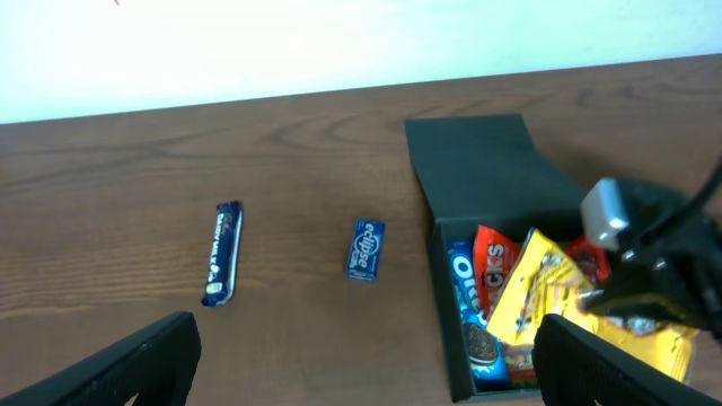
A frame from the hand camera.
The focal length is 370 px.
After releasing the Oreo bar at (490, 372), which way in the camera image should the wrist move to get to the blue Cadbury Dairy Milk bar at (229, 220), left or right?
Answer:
left
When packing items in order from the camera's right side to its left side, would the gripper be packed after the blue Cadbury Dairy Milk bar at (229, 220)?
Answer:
no
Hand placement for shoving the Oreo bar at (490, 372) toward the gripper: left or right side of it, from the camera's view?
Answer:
right
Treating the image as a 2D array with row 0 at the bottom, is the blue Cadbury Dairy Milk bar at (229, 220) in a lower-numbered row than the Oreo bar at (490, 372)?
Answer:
no
